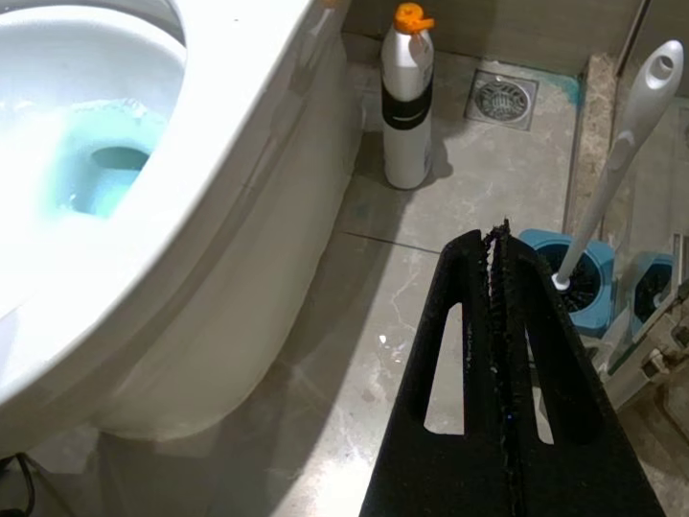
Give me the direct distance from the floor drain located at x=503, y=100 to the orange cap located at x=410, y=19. Just about 32.9cm.
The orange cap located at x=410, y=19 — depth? That's 63.5cm.
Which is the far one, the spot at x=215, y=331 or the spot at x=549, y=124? My answer is the spot at x=549, y=124.
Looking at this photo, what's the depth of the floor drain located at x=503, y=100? The depth is 91.6cm.
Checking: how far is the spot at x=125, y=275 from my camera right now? Approximately 35.7cm.
